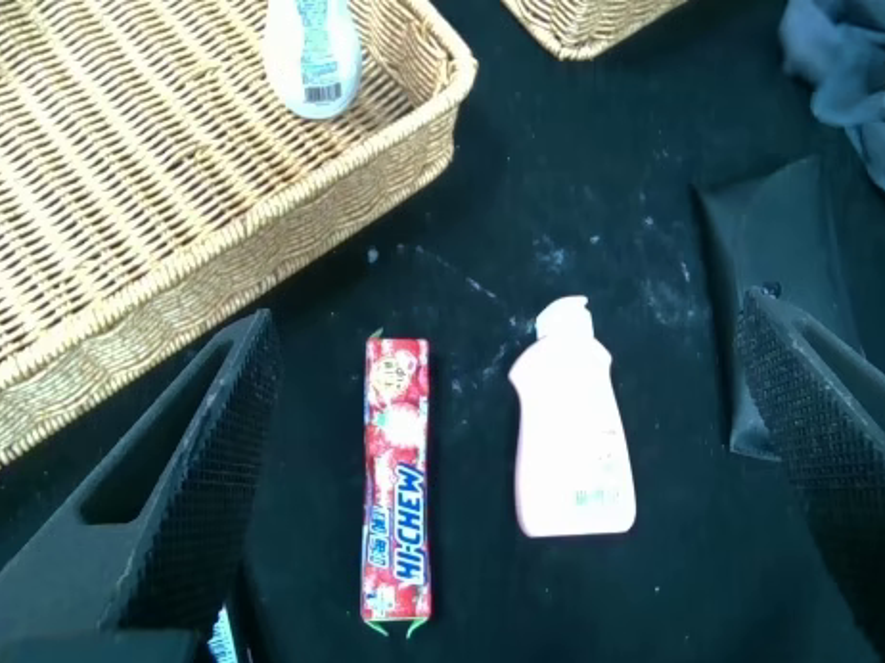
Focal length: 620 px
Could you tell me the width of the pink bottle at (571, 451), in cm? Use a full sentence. For the pink bottle at (571, 451), the width is 4.7 cm.
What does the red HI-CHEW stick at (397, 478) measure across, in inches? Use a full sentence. For the red HI-CHEW stick at (397, 478), the width is 1.1 in.
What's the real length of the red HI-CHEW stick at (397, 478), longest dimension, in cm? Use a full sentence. Measured along its longest side, the red HI-CHEW stick at (397, 478) is about 12.5 cm.
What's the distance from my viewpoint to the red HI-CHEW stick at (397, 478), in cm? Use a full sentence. Seen from the camera, the red HI-CHEW stick at (397, 478) lies at a depth of 27.7 cm.
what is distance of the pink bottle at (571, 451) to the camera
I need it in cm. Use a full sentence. The pink bottle at (571, 451) has a depth from the camera of 28.2 cm.
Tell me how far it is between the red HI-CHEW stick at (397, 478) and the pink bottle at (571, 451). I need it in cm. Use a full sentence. As the crow flies, the red HI-CHEW stick at (397, 478) to the pink bottle at (571, 451) is 8.0 cm.
